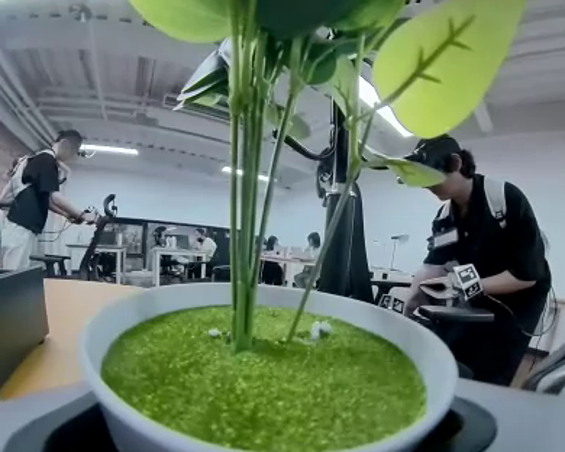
<question>Farther one, the surface at (299, 110) or the surface at (71, 374)?</question>
<answer>Ranking the surface at (299, 110) and the surface at (71, 374) by depth, the farther comes out as the surface at (299, 110).</answer>
<question>What depth would a depth sensor at the camera report for the surface at (199, 271)?</question>
<answer>From the lens, the surface at (199, 271) is about 3.17 m away.</answer>
<question>Quick sanity check: the surface at (110, 106) more than 1.2 m out from the camera? True or false?</question>
<answer>True</answer>
<question>camera to the surface at (115, 103) distance pls</question>
<answer>The camera sees the surface at (115, 103) at a depth of 2.30 m.</answer>
<question>What's the distance from my viewpoint to the surface at (109, 99)?</question>
<answer>The surface at (109, 99) has a depth from the camera of 2.45 m.</answer>
<question>Please verify whether the lens is less than 1 m from the surface at (383, 274). True or false?</question>
<answer>False</answer>
<question>Kindly provide the distance between the surface at (299, 110) and the surface at (110, 106).</question>
<answer>Taking depth into account, the surface at (299, 110) and the surface at (110, 106) are 2.57 m apart.</answer>
